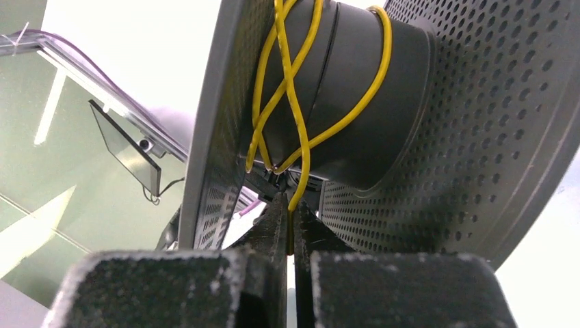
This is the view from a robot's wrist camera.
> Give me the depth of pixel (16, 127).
Seen from the camera, pixel (16, 127) lies at a depth of 111.4 centimetres.
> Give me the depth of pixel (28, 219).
Seen from the camera, pixel (28, 219) lies at a depth of 138.2 centimetres.
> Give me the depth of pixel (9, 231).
Seen from the camera, pixel (9, 231) lies at a depth of 145.2 centimetres.
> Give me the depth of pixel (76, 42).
Seen from the camera, pixel (76, 42) lies at a depth of 71.1 centimetres.
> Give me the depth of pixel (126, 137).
Seen from the camera, pixel (126, 137) lies at a depth of 62.8 centimetres.
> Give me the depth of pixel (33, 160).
Seen from the camera, pixel (33, 160) lies at a depth of 119.1 centimetres.
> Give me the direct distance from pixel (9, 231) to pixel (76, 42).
Measured point to point, pixel (9, 231) and pixel (76, 42) are 131.3 centimetres apart.
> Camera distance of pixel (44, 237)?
In camera coordinates, pixel (44, 237) has a depth of 141.8 centimetres.
